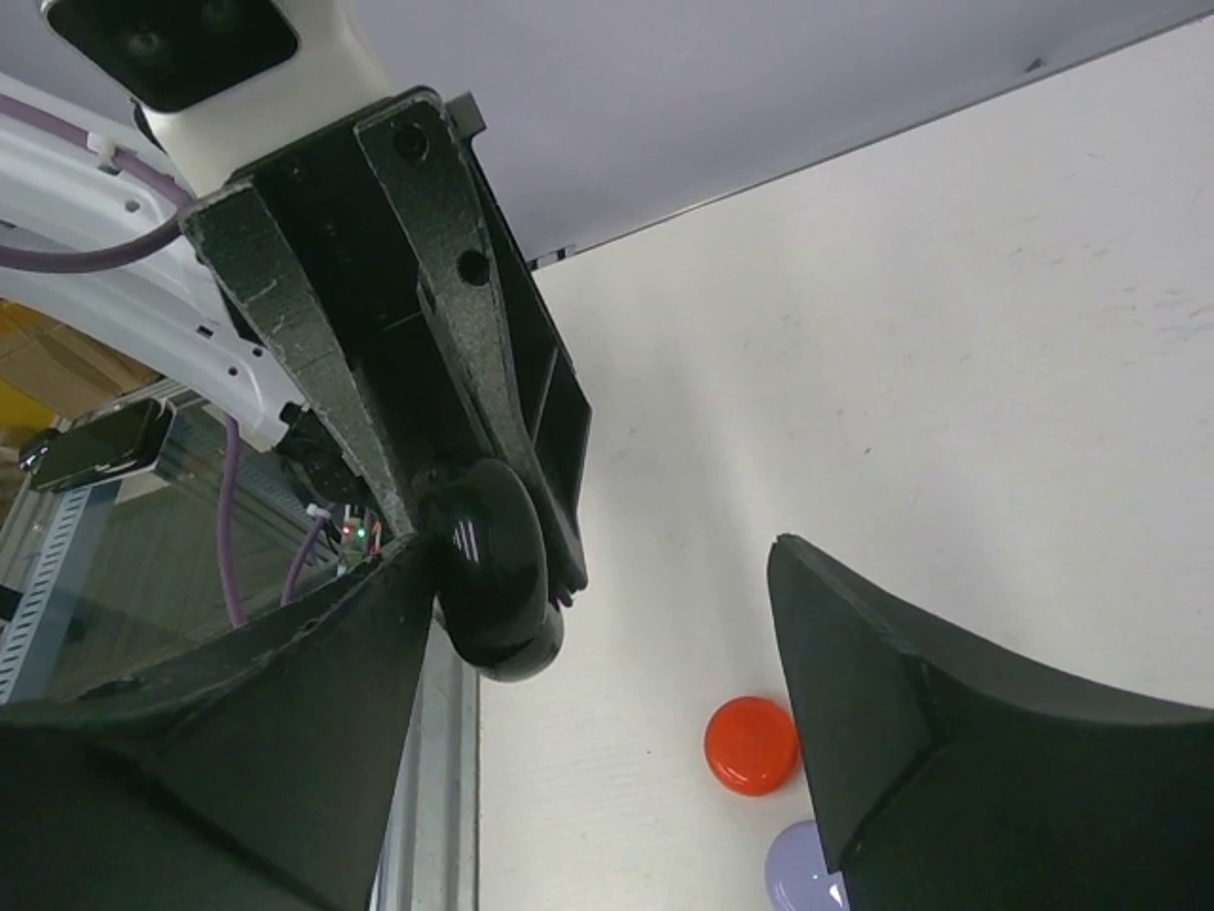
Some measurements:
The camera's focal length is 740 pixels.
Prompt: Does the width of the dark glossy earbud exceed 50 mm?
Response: Nope.

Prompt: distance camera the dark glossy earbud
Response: ~143 mm.

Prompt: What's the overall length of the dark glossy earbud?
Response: ~45 mm.

